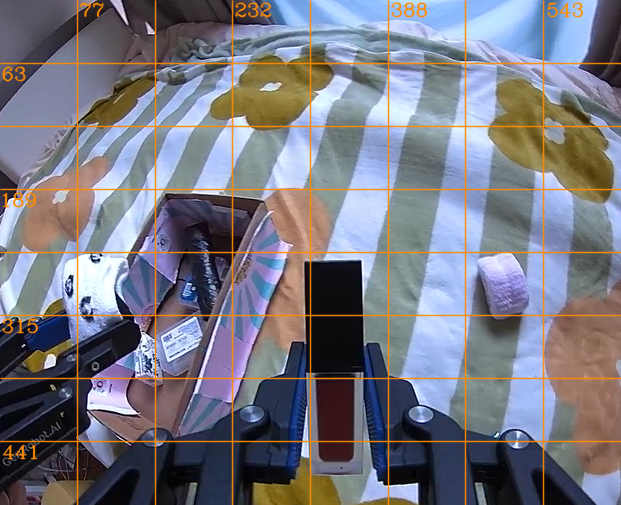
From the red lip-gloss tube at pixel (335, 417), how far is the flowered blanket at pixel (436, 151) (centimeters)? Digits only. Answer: 44.8
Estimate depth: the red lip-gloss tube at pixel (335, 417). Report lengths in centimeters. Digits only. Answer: 10.5
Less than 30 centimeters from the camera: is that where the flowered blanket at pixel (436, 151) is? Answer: No.
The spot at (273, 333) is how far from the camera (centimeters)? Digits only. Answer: 37.6
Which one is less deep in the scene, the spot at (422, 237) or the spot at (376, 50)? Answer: spot at (422, 237)
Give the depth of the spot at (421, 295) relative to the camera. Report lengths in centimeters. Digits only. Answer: 37.3
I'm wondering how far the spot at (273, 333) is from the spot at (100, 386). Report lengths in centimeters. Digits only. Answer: 23.7
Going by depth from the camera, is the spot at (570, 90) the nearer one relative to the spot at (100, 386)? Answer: No.
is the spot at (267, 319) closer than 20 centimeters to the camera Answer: No.
